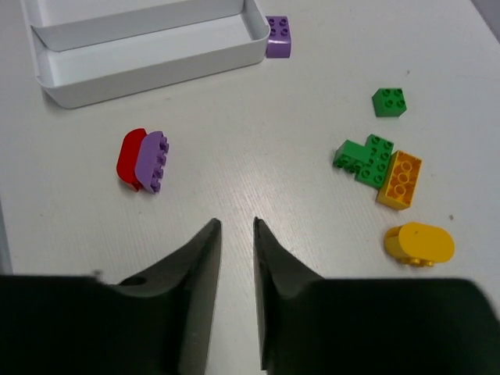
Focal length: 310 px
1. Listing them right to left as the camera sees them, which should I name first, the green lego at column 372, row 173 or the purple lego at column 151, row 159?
the green lego
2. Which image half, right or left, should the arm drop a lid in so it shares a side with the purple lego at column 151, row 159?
left
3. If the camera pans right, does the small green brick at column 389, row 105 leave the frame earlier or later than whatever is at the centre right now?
later
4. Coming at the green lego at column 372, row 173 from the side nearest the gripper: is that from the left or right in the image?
left
